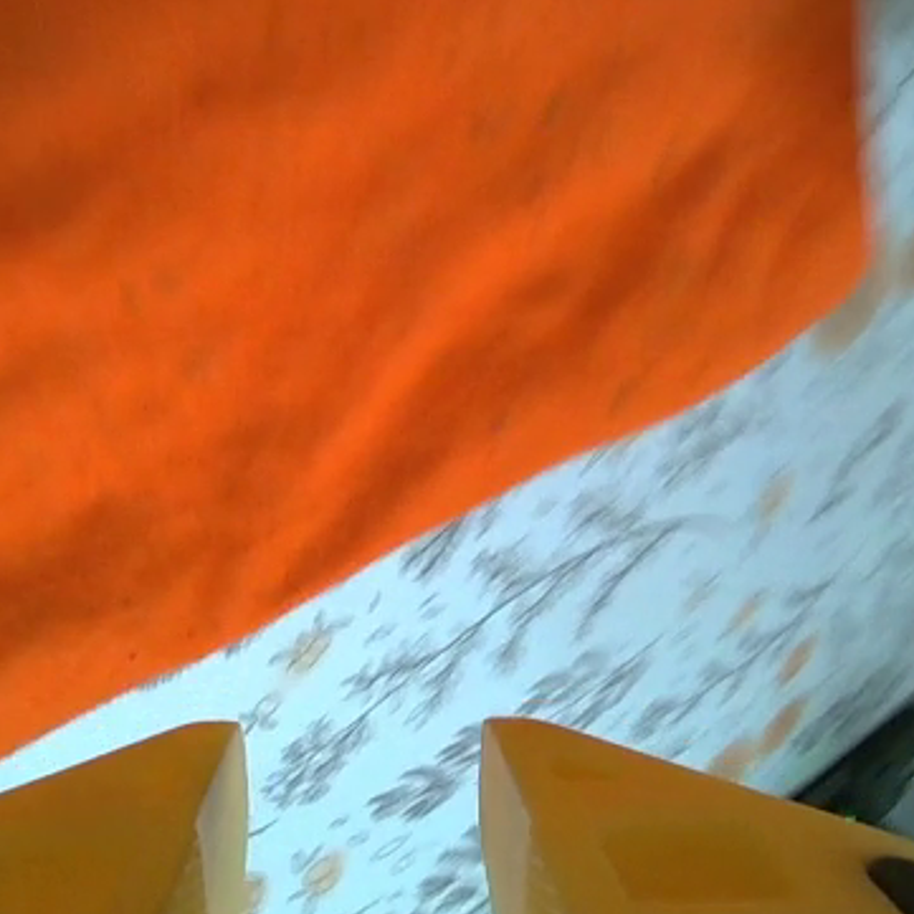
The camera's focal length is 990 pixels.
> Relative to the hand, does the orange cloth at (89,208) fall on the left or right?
Left.
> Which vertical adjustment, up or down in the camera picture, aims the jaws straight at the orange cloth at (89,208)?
Up.
